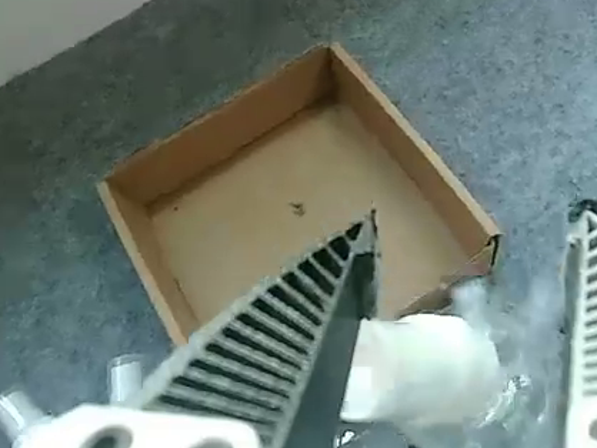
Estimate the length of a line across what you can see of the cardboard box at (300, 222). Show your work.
True span ≈ 15.2 cm
Edges: (156, 308), (429, 146)
Span in the image = √((429 - 156)² + (308 - 146)²) = 317 px
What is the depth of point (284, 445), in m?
0.08
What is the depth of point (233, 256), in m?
0.35
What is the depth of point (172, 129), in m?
0.41
